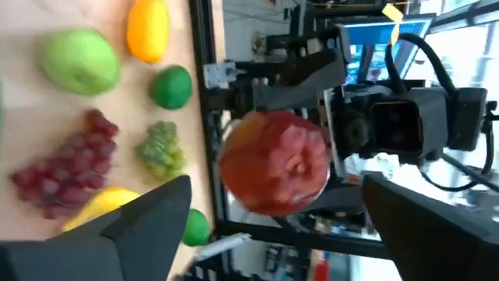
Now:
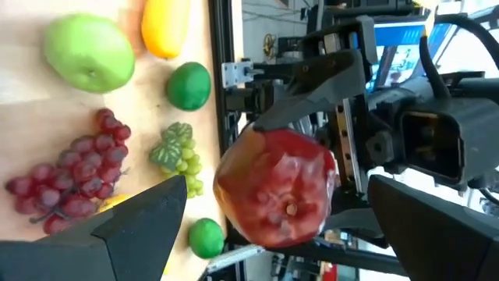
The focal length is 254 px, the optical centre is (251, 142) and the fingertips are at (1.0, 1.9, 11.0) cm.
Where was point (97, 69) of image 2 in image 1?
[87, 75]
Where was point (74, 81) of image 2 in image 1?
[67, 86]
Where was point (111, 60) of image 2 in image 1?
[100, 67]
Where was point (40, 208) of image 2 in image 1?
[41, 195]
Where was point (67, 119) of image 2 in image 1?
[61, 119]
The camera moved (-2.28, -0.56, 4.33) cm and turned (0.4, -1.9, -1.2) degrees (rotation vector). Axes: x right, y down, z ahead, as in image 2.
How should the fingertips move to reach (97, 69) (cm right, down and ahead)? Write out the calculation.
Same point in image 1: (87, 75)
Lens distortion: small
Without the rotation = (87, 75) rotated by (-0.4, 1.9, 1.2) degrees = (100, 75)
Disparity in y = 75 − 69 = 6 px, too small to triangulate
Estimated depth ≈ 22.6 cm
Right of the camera ≈ -13.9 cm
Down from the camera ≈ -6.7 cm
From the fingertips = (right, down, depth) − fingertips = (-13.9, -6.7, 22.6) − (1.0, 1.9, 11.0) = (-14.9, -8.6, 11.6) cm
Between the fingers? no
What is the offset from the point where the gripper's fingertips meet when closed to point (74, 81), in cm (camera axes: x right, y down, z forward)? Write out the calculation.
Same point in image 1: (67, 86)
Lens distortion: small
Without the rotation = (67, 86) rotated by (-0.4, 1.9, 1.2) degrees = (81, 85)
Disparity in x = 81 − 74 = 7 px, too small to triangulate
Estimated depth ≈ 23.4 cm
Right of the camera ≈ -16.6 cm
Down from the camera ≈ -5.7 cm
From the fingertips = (right, down, depth) − fingertips = (-16.6, -5.7, 23.4) − (1.0, 1.9, 11.0) = (-17.6, -7.6, 12.4) cm
Between the fingers? no
